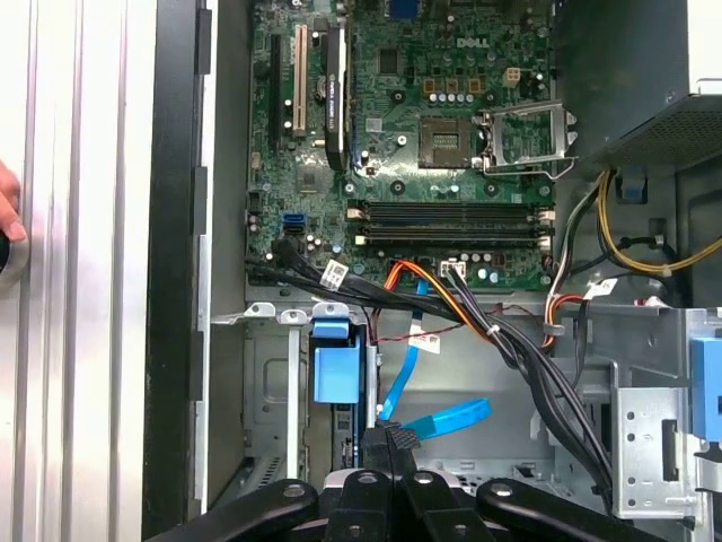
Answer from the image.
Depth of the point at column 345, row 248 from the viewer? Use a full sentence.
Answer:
Relative to the camera, the point at column 345, row 248 sits at a depth of 14.0 in.
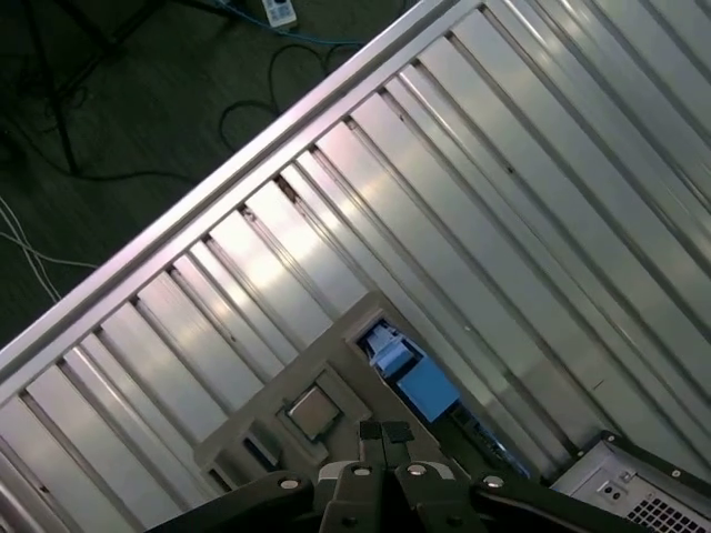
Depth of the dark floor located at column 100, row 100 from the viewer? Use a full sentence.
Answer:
Relative to the camera, the dark floor located at column 100, row 100 sits at a depth of 46.9 in.
